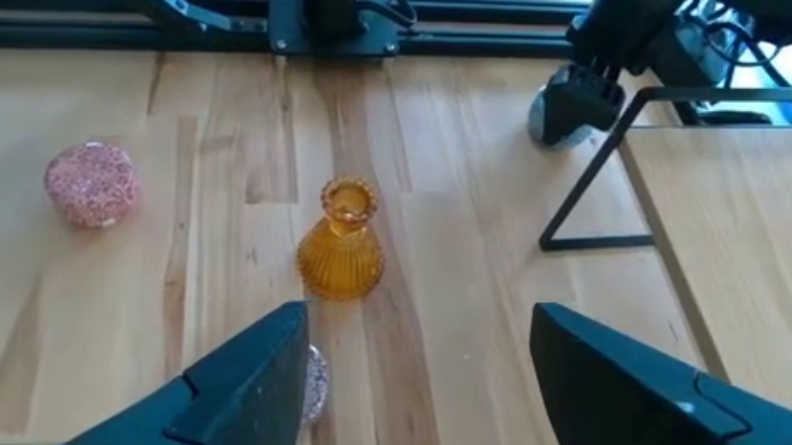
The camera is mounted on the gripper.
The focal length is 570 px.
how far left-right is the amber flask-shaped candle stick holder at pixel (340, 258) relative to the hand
Left by 38mm
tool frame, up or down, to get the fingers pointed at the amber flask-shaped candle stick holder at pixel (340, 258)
Down
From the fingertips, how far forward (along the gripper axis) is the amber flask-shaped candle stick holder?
288mm
